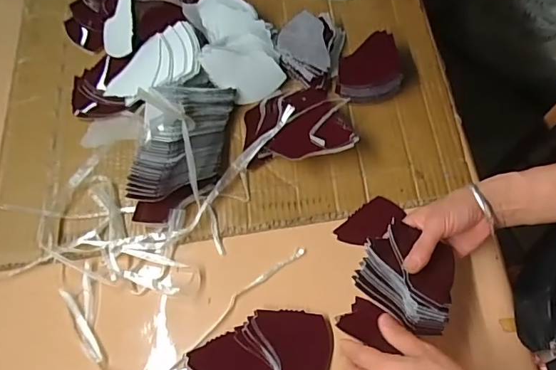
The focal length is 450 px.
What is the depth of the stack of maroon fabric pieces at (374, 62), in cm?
61.6
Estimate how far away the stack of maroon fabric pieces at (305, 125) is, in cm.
58.2
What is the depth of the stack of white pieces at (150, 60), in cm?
60.4
